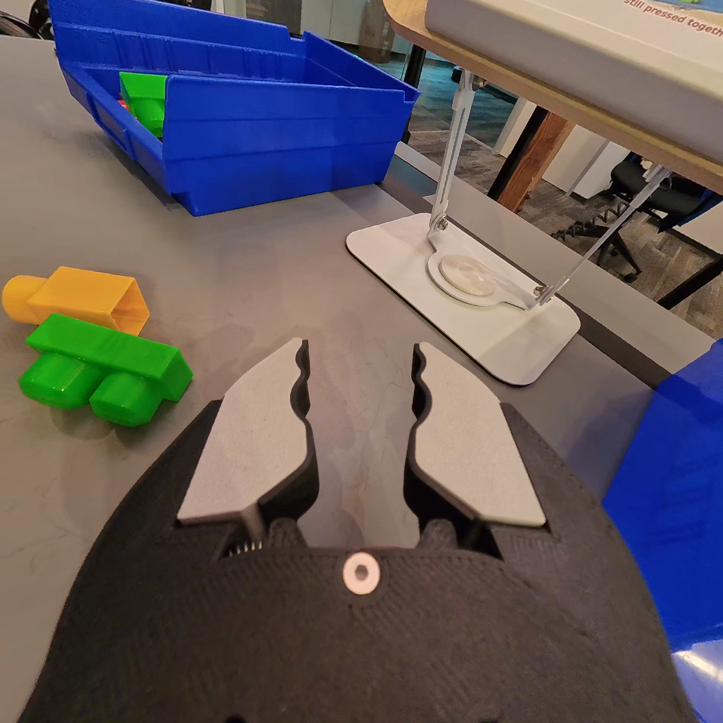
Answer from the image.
[request] Camera-to-point (x=23, y=545) range? Answer in cm. Leave out the unit.
[reply] 12.4
[request] Quick one: how much further out is point (x=708, y=659) than point (x=682, y=551)? Answer in cm. Leave out the unit.
[reply] 4.1
[request] Where along the depth axis is point (x=14, y=279), counting from the camera? Answer in cm. Leave out the unit.
[reply] 16.2
[request] How far into the scene is point (x=395, y=61), counting from the camera? Answer in cm. Leave out the unit.
[reply] 479.5
